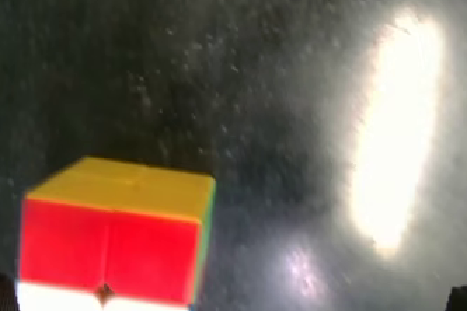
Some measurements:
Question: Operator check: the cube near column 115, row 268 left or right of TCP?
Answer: left

